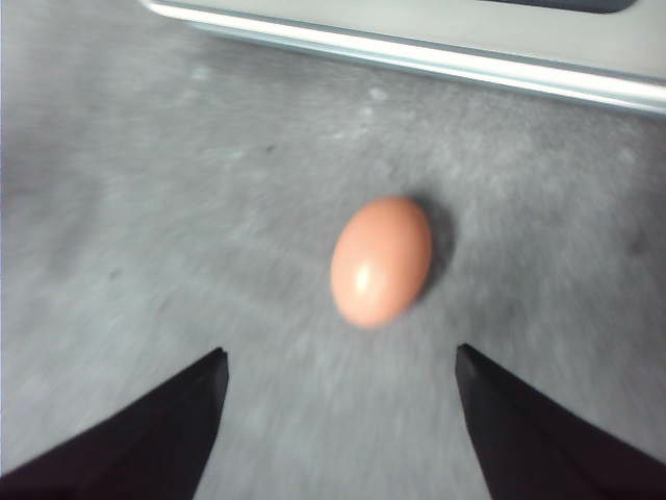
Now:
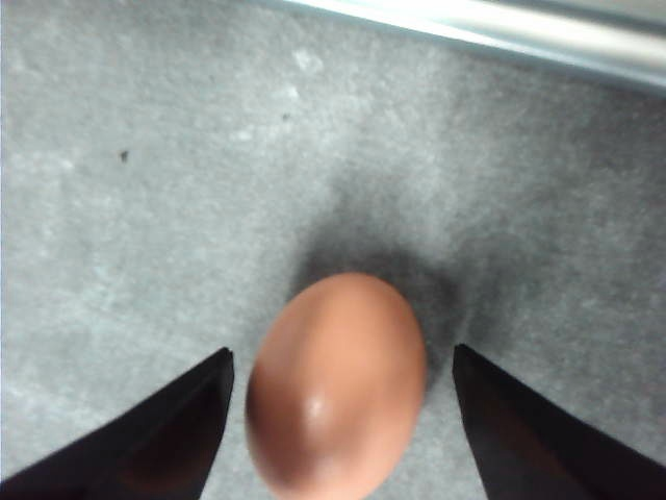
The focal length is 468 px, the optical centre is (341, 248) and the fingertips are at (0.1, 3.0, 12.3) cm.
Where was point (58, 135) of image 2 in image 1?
[233, 138]
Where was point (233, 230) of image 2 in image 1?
[328, 189]
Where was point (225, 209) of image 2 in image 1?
[324, 177]
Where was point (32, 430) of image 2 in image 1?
[203, 304]
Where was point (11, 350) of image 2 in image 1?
[195, 258]
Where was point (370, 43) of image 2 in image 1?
[415, 83]
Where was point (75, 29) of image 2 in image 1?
[247, 80]
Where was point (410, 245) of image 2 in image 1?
[431, 193]
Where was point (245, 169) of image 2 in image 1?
[337, 154]
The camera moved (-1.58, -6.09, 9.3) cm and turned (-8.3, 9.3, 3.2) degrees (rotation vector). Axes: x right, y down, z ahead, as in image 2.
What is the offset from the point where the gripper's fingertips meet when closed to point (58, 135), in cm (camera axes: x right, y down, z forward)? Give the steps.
Same point in image 1: (233, 138)
Lens distortion: small
Without the rotation = (233, 138) rotated by (8.3, -9.3, -3.2) degrees = (133, 64)
Disparity in x = 133 − 58 = 75 px
Pixels from centre = 133 − 341 = -208 px
Depth = (focal length × move right − pixels from centre × move ahead) / disparity = (468 × (-1.58) − (-208) × 9.3) / 75 = (-739.44 − (-1934.4)) / 75 = 1194.96 / 75 = 15.9 cm
Right of the camera = (x − centre x) × depth / focal length = (58 − 341) × 15.9 / 468 = -9.6 cm
Down from the camera = (y − centre y) × depth / focal length = (135 − 248) × 15.9 / 468 = -3.8 cm
Offset = (right, down, depth) − fingertips = (-9.6, -3.8, 15.9) − (0.1, 3.0, 12.3) = (-9.7, -6.8, 3.6) cm
Would closing now pinch that exact spot? no
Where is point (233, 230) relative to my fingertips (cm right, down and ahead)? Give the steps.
Same point in image 1: (328, 189)
Lens distortion: small
Without the rotation = (328, 189) rotated by (8.3, -9.3, -3.2) degrees = (244, 119)
Disparity in y = 119 − 230 = -111 px
Pixels from centre = 119 − 248 = -129 px
Depth = (focal length × move down − pixels from centre × move ahead) / disparity = (468 × (-6.09) − (-129) × 9.3) / (-111) = (-2850.12 − (-1199.7)) / (-111) = -1650.42 / (-111) = 14.9 cm
Right of the camera = (x − centre x) × depth / focal length = (233 − 341) × 14.9 / 468 = -3.4 cm
Down from the camera = (y − centre y) × depth / focal length = (230 − 248) × 14.9 / 468 = -0.6 cm
Offset = (right, down, depth) − fingertips = (-3.4, -0.6, 14.9) − (0.1, 3.0, 12.3) = (-3.5, -3.6, 2.6) cm
Would closing now pinch that exact spot? no
